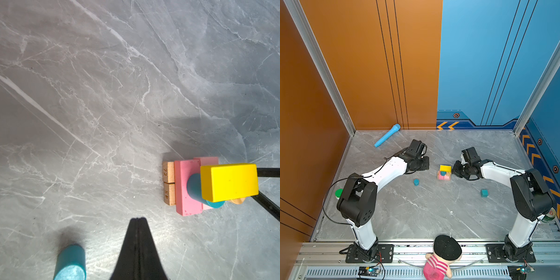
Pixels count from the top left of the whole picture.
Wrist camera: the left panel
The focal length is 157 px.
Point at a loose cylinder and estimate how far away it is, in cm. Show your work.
Pixel: (70, 261)
Edges: (56, 261), (85, 261)
Span in the image = 85 - 56 = 29 px
Actual span ≈ 2.7 cm
Distance = focal length × actual span / span in the image = 157 × 2.7 / 29 = 14.6 cm
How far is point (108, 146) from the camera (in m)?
0.19
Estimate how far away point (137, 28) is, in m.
0.21
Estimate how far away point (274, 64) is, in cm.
30.5
